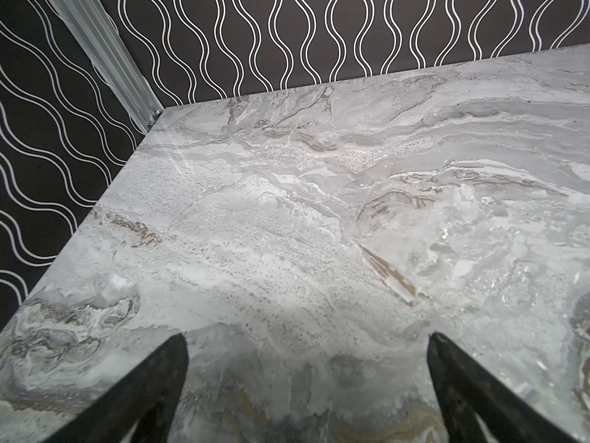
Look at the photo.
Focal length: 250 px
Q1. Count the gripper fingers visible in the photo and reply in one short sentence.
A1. There are two gripper fingers visible.

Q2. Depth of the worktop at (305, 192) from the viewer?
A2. 0.232 meters

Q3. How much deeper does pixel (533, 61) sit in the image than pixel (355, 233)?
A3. 0.100 meters

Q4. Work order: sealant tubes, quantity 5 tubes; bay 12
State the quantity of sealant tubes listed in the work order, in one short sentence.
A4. The work order lists 5 tubes of sealant.

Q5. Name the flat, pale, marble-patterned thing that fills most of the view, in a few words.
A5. A countertop

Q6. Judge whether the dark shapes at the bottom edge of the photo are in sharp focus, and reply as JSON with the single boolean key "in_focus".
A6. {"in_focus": false}

